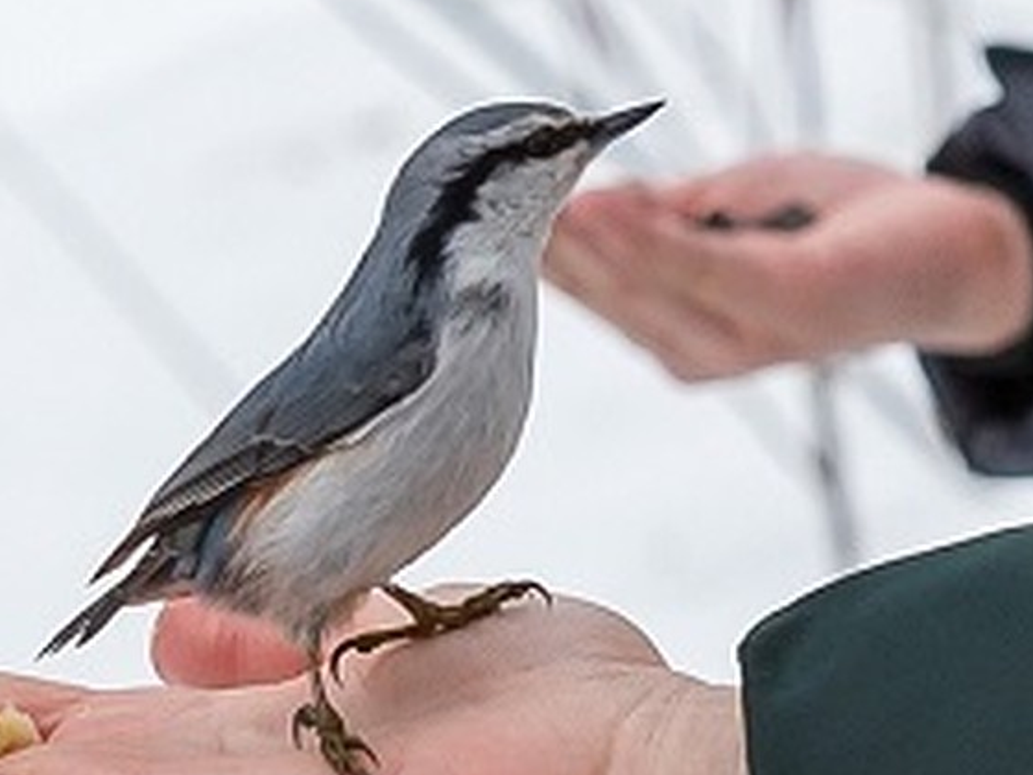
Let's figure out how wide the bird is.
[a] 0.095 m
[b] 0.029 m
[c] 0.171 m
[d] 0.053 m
d
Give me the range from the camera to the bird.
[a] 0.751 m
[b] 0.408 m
a
